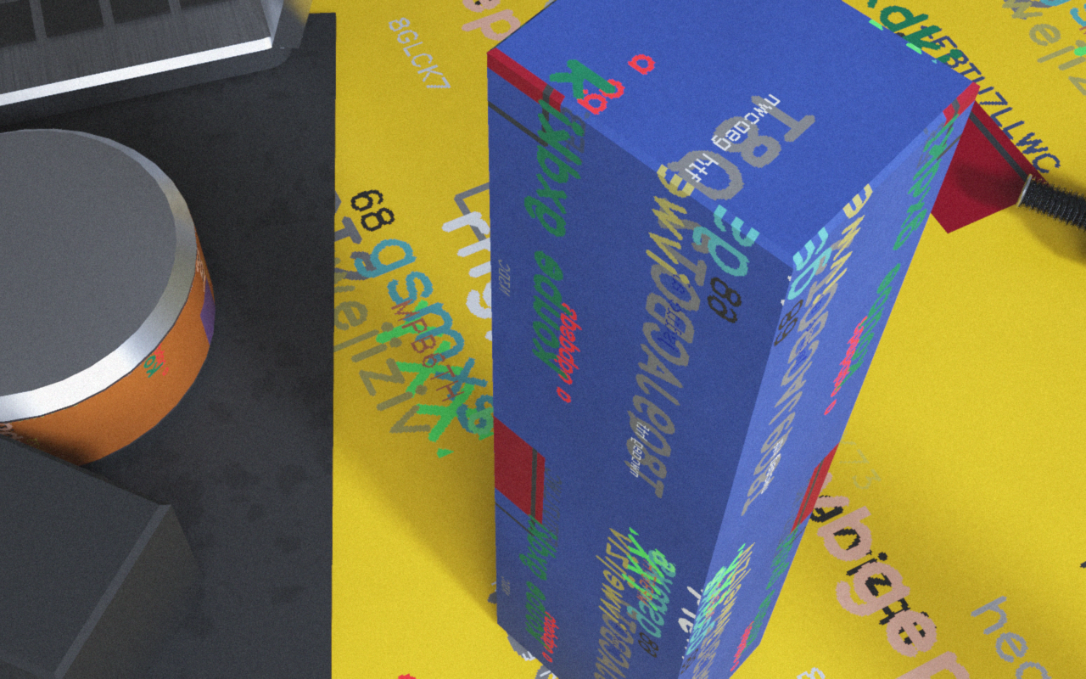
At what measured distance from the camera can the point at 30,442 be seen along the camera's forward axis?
1.103 feet

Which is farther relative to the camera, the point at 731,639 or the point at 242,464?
the point at 242,464

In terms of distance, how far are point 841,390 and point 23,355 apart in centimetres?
19.3

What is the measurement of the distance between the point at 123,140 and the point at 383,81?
0.075 metres

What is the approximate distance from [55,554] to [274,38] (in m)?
0.175

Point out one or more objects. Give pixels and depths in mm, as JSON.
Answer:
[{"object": "box", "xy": [688, 305], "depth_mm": 185}]

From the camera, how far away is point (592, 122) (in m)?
0.174

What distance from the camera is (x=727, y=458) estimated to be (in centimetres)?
20.4

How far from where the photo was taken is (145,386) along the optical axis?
0.343 metres

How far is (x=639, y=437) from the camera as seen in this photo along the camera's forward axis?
220mm

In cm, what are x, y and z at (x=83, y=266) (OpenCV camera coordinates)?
(-10.8, -1.7, 34.5)

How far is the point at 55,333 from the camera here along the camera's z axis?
1.098 ft

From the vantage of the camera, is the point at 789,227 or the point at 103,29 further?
the point at 103,29

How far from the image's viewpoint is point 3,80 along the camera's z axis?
0.406 m

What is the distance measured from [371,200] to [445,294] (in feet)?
0.123

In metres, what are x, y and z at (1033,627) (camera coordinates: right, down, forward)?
(0.114, 0.067, 0.341)

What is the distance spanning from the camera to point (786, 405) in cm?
20.4
